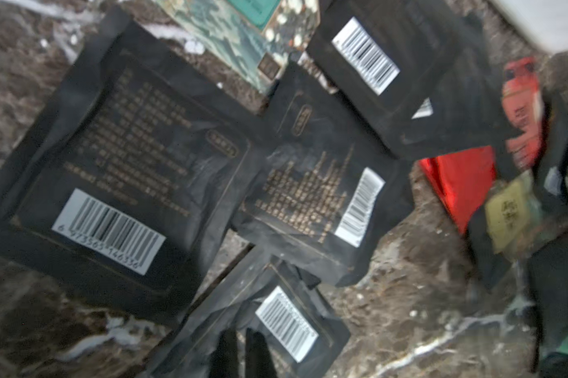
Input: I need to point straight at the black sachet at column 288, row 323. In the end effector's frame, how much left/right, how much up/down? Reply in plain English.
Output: To line the gripper up with the black sachet at column 288, row 323 in its own frame, it should move 0.8 in right and 1.1 in down.
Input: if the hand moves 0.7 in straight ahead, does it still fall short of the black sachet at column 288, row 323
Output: Yes.
